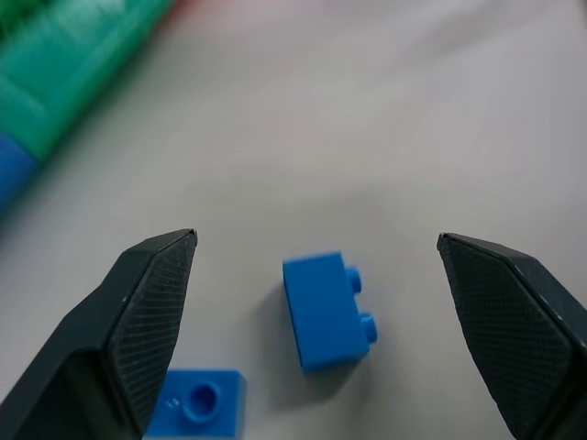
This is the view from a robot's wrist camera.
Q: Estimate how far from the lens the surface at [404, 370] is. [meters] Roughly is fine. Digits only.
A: 0.10
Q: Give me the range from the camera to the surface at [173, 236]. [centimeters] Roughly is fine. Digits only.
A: 9
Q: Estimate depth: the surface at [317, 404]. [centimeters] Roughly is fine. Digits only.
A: 11
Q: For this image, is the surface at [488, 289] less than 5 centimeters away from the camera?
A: no
